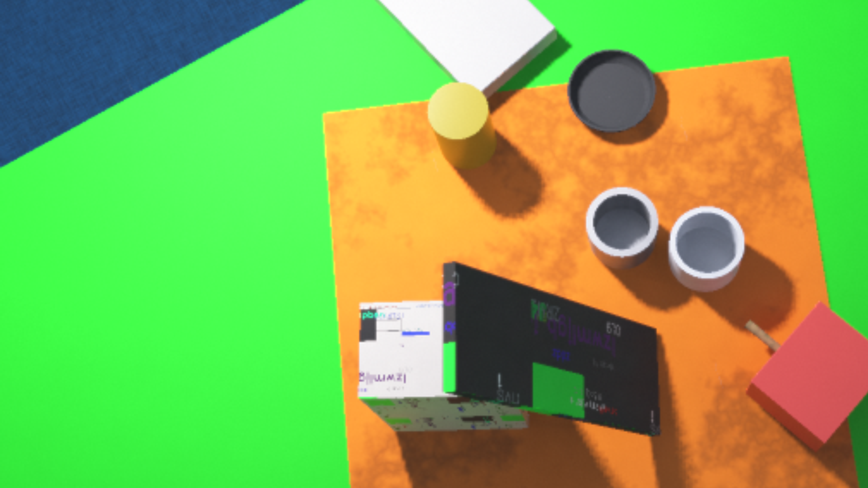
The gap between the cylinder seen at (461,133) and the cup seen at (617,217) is 0.091 m.
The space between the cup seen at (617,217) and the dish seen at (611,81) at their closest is 0.053 m.
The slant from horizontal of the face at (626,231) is 0°.
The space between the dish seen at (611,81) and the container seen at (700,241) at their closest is 0.084 m.
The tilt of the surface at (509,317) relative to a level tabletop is 59°.
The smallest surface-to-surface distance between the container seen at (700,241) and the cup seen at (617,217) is 0.010 m.
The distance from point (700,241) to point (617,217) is 0.063 m.
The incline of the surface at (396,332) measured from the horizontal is 0°.
